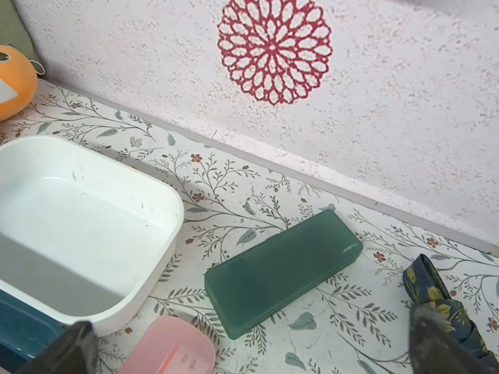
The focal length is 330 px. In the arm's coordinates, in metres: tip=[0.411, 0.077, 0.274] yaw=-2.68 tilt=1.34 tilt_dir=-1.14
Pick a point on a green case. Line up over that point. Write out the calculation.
Green case: at (283, 279)
Where the gripper would land: below the image
Gap right in the image: about 0.066 m
Gap up in the image: about 0.165 m
Image right, in the arm's axes = (cos(yaw), sin(yaw)) = (cos(-2.68), sin(-2.68)) = (-0.895, -0.445)
Image up, in the arm's axes = (-sin(yaw), cos(yaw)) = (0.445, -0.895)
Move = gap right * image right + gap up * image up = 0.066 * (-0.895, -0.445) + 0.165 * (0.445, -0.895) = (0.014, -0.177) m
Target = tip + move = (0.411, 0.077) + (0.014, -0.177) = (0.425, -0.100) m
Length of the move = sqrt(0.014^2 + (-0.177)^2) = 0.178 m
Lined up already (within 0.02 m)? 0.178 >= 0.02, so no
